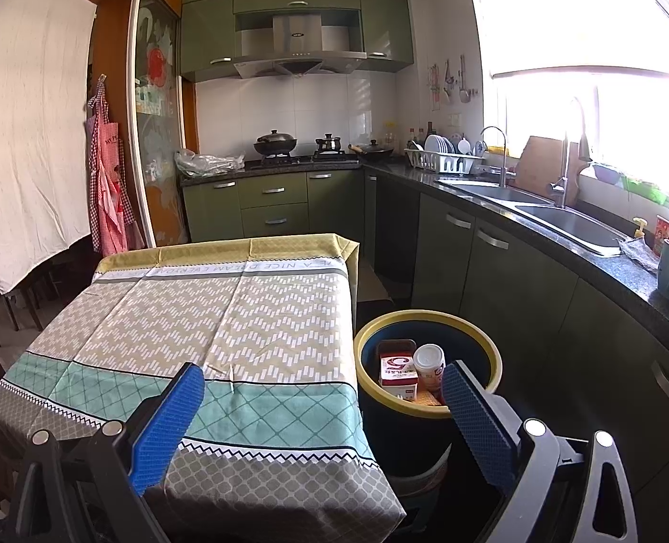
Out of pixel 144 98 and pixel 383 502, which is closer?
pixel 383 502

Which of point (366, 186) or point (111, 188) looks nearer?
point (111, 188)

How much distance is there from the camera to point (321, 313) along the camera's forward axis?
0.427m

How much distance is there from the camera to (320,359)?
338mm

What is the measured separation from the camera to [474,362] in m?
0.428

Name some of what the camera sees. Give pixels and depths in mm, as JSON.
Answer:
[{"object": "sink", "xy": [554, 216], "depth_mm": 797}, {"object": "white cup", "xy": [428, 362], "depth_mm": 388}]

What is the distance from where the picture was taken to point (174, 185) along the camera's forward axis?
168.0 cm

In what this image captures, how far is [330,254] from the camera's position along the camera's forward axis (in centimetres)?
62.1

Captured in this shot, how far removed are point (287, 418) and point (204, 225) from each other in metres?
1.918

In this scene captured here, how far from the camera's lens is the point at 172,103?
155.5 centimetres

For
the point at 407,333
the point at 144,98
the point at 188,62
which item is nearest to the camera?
the point at 407,333

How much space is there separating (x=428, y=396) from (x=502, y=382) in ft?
1.531

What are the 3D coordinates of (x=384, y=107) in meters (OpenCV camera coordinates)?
(0.434, -1.389, 2.192)

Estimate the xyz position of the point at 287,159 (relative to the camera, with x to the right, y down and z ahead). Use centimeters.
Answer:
(-33.5, -82.5, 203.0)

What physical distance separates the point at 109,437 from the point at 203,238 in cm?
210.3

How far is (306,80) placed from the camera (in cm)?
202.4

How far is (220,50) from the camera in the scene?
60.80 inches

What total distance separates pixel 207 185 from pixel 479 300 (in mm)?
1744
